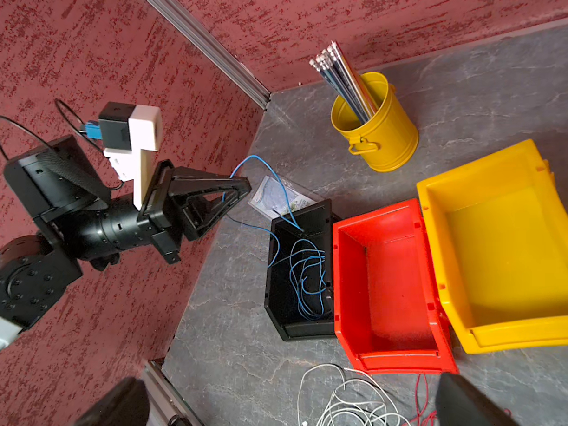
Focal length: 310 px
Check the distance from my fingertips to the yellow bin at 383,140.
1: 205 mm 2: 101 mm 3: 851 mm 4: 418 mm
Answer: 4
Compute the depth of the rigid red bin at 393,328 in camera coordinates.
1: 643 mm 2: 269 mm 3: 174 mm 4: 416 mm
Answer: 4
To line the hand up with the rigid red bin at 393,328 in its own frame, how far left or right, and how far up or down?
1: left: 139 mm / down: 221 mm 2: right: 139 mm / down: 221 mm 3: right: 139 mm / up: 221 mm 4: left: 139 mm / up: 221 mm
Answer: 2
